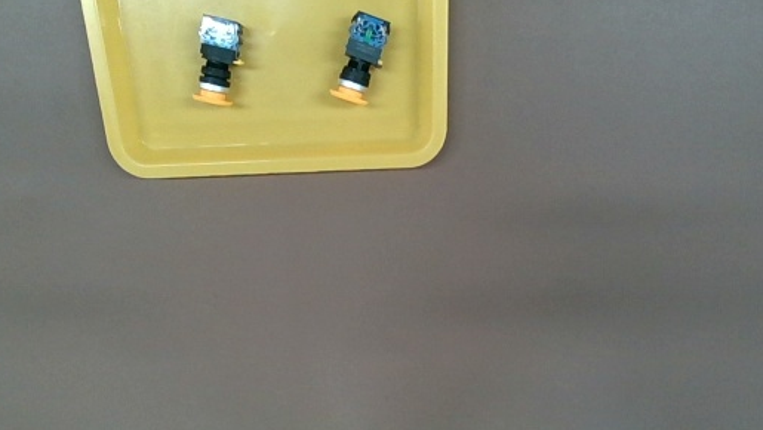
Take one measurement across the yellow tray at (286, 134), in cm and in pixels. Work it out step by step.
Actual span ~ 33.6 cm
Edges: (89, 45), (448, 45)
Span in the image = 448 - 89 = 359 px
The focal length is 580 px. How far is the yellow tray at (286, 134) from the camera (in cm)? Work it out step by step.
Distance = focal length * actual span / span in the image = 580 * 33.6 / 359 = 54.3 cm
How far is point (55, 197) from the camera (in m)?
0.60
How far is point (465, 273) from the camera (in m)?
0.64
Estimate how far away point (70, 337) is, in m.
0.66
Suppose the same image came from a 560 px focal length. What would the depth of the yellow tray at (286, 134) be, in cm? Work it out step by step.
Distance = focal length * actual span / span in the image = 560 * 33.6 / 359 = 52.4 cm
